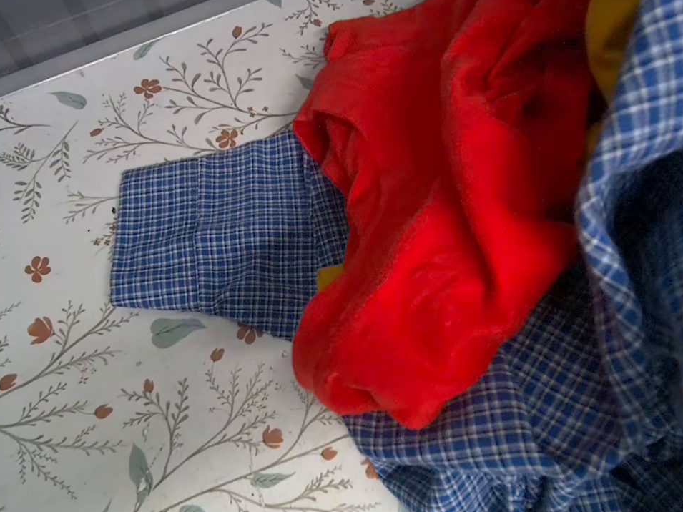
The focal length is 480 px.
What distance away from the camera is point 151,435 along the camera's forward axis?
24.9 cm

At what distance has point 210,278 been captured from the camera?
0.28 m

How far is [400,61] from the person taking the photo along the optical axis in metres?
0.27

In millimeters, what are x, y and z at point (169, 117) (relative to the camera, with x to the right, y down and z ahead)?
(-124, -91, 343)

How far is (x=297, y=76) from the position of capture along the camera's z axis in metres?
0.36

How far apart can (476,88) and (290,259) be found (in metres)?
0.14

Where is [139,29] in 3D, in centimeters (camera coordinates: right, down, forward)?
(-16.7, -17.1, 40.0)

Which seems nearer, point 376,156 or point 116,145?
point 376,156

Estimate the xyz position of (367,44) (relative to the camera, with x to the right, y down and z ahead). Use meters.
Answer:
(0.013, -0.111, 0.289)

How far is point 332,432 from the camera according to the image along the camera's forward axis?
9.97 inches

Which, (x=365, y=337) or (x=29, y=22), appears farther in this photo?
(x=29, y=22)

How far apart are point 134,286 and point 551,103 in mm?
235

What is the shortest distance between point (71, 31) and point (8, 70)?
0.198ft

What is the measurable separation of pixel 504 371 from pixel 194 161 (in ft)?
0.76

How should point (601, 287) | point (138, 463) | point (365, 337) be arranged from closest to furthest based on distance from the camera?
point (601, 287), point (365, 337), point (138, 463)

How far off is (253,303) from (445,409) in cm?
13.9

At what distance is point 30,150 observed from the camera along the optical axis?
32.8cm

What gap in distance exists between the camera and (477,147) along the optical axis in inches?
7.35

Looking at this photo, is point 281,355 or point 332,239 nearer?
point 281,355

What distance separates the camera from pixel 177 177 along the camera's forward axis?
314mm

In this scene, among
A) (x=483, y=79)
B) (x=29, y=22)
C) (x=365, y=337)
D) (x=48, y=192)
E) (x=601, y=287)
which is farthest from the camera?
(x=29, y=22)

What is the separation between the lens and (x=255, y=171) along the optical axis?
1.042ft

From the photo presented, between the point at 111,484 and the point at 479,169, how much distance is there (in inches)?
9.05
